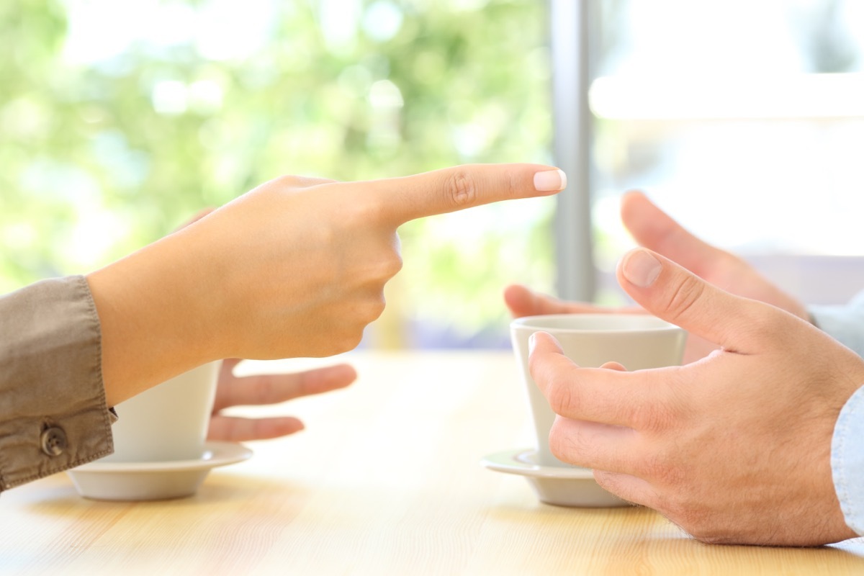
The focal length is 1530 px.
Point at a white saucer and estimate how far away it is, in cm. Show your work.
Location: (154, 475)
Opposite edges: (76, 489), (250, 454)
Size in pixels = sqrt((250 - 76)^2 + (489 - 454)^2) = 177 px
Actual size ≈ 9.7 cm
Depth = focal length * actual size / size in pixels = 1530 * 9.7 / 177 = 83.8 cm
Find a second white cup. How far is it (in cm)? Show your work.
Location: (167, 419)
Opposite edges: (107, 461), (221, 364)
Size in pixels = sqrt((221 - 107)^2 + (461 - 364)^2) = 150 px
Actual size ≈ 8.4 cm
Depth = focal length * actual size / size in pixels = 1530 * 8.4 / 150 = 85.7 cm
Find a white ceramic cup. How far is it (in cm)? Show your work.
Location: (592, 353)
Opposite edges: (523, 382), (672, 324)
Size in pixels = sqrt((672 - 523)^2 + (382 - 324)^2) = 160 px
Actual size ≈ 8.5 cm
Depth = focal length * actual size / size in pixels = 1530 * 8.5 / 160 = 81.3 cm
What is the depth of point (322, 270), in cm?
75.9
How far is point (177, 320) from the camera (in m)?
0.74
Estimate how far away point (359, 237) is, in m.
0.76
